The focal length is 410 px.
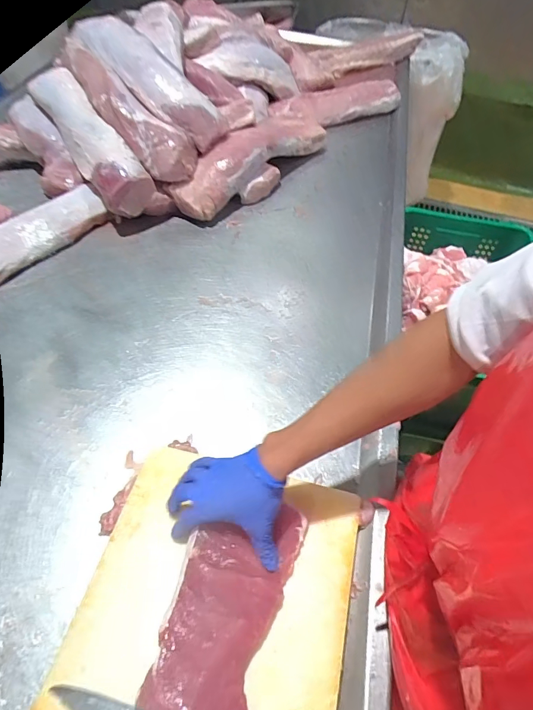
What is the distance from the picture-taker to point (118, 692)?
436 mm

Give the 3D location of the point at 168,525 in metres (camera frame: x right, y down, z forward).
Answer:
(-0.126, 0.219, 0.529)

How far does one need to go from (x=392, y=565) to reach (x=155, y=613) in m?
0.278

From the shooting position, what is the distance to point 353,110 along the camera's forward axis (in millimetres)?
1322

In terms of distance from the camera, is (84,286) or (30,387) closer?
(30,387)

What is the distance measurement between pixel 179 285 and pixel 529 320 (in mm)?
648

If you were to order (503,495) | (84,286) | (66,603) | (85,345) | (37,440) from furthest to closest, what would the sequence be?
1. (84,286)
2. (85,345)
3. (37,440)
4. (66,603)
5. (503,495)

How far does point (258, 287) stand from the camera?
827mm

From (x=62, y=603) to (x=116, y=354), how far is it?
0.380 metres

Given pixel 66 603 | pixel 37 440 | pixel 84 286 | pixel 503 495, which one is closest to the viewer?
pixel 503 495

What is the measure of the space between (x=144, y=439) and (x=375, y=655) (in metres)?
0.407

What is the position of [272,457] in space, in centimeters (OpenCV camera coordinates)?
(0.7, 11.3, 45.3)

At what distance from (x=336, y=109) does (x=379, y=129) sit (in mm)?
149

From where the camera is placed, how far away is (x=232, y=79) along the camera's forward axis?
3.790 feet

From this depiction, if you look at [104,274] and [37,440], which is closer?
[37,440]

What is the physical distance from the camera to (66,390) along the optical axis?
0.685 m

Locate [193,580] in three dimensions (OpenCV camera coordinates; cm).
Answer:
(-8.3, 25.6, 46.9)

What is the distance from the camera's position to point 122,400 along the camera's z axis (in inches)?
26.36

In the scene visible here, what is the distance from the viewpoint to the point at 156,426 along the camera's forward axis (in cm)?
64.3

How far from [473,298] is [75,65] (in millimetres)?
1047

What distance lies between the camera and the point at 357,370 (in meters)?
0.430

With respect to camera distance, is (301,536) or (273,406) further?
(273,406)

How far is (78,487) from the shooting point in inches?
23.16
